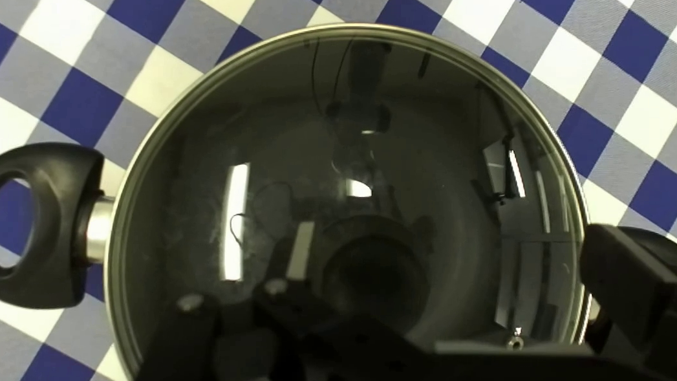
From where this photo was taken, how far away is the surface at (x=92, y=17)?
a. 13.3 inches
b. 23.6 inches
a
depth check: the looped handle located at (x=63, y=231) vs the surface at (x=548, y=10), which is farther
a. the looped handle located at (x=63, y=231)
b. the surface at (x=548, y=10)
b
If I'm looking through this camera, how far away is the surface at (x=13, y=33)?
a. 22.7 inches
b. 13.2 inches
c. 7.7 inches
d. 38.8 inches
b
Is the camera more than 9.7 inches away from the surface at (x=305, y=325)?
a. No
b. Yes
a
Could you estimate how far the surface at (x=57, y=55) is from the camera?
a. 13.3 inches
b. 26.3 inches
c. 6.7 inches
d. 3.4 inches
a
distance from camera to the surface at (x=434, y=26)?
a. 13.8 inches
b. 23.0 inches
a
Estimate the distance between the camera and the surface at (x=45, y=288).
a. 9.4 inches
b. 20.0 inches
a
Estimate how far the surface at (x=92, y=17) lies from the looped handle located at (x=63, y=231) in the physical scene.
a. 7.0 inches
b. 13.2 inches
a
